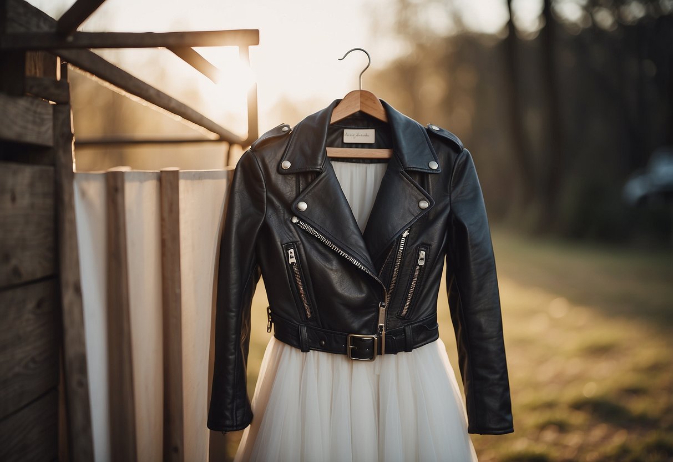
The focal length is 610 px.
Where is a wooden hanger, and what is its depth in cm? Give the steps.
Position in the image: (354, 107)
Edges: (359, 48), (359, 157)
Size in the image = 157 − 48 = 109 px
True size ≈ 24.0 cm
Depth = focal length × true size / size in the image = 610 × 24.0 / 109 = 134.3 cm
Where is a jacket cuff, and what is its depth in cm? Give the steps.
Position in the image: (228, 427)
Edges: (208, 427), (251, 422)
Size in the image = √((251 − 208)² + (427 − 422)²) = 43 px
True size ≈ 8.9 cm
Depth = focal length × true size / size in the image = 610 × 8.9 / 43 = 126.3 cm
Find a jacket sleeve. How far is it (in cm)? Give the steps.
Position in the image: (476, 304)
Edges: (462, 151), (490, 433)
Size in the image = √((490 − 462)² + (433 − 151)²) = 283 px
True size ≈ 60.4 cm
Depth = focal length × true size / size in the image = 610 × 60.4 / 283 = 130.2 cm
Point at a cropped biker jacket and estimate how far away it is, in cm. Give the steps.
Position in the image: (358, 264)
Edges: (223, 224), (498, 299)
Size in the image = √((498 − 223)² + (299 − 224)²) = 285 px
True size ≈ 60.0 cm
Depth = focal length × true size / size in the image = 610 × 60.0 / 285 = 128.4 cm
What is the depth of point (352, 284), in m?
1.280
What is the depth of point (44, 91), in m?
1.087
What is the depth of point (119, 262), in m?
1.166
